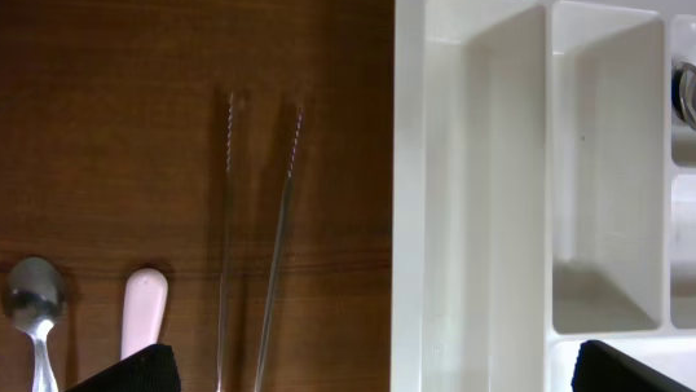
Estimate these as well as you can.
Check which is nearer my gripper tips — the thin metal utensil near (x=298, y=127) or the spoon near (x=34, y=295).
A: the thin metal utensil
B: the spoon
A
